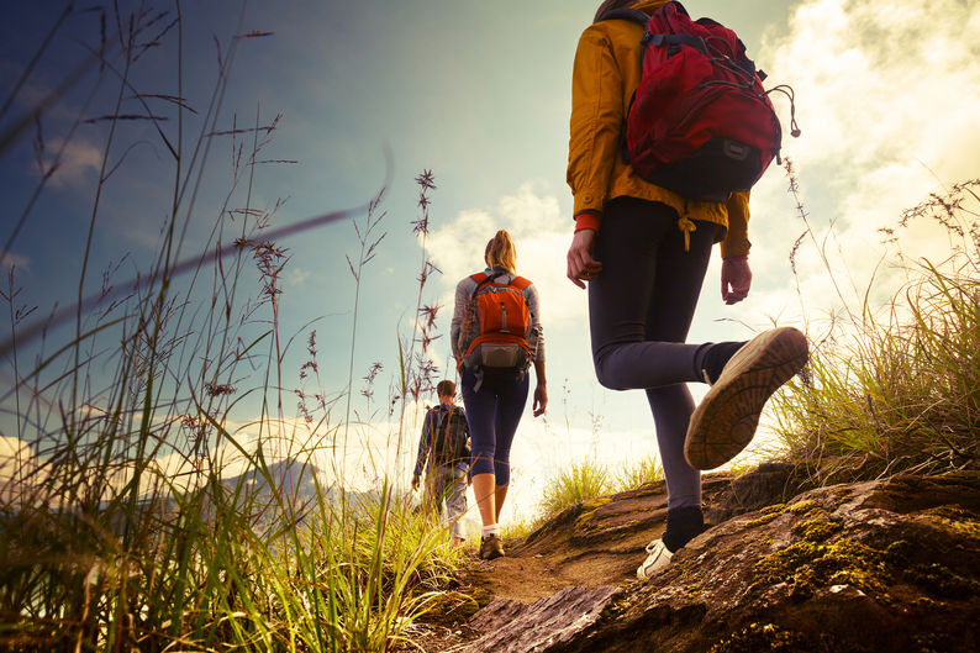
What's the depth to the black leggings located at (651, 321)?
=> 1.49 meters.
Farther one, pixel (56, 519) or pixel (668, 119)?
=> Pixel (668, 119).
As seen in the photo, which lies farther from the camera: pixel (628, 184) or pixel (911, 541)?
=> Pixel (628, 184).
What is the distance between pixel (668, 119) and the black leggings located at (651, 321), measured point to point?
=> 0.48 meters.
distance pixel (911, 541) and pixel (628, 184)
=> 0.88 meters.
